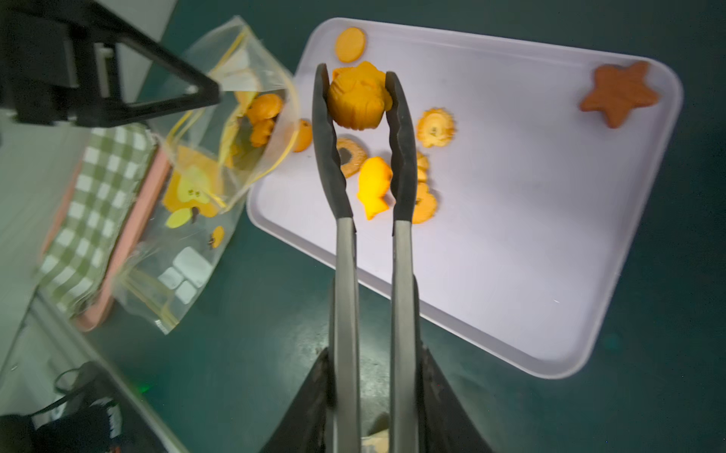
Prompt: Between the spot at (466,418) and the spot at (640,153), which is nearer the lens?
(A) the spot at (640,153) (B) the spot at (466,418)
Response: (B)

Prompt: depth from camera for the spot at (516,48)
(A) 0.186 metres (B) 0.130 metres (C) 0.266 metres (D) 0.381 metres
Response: (C)

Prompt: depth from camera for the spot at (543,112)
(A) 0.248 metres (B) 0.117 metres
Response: (A)

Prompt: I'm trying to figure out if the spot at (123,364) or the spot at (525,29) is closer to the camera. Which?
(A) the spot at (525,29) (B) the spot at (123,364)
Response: (A)

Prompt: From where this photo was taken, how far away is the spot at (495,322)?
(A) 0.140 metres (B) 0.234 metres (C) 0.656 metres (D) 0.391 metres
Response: (B)

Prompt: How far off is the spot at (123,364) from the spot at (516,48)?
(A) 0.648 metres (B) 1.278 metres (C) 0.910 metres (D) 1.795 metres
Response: (A)

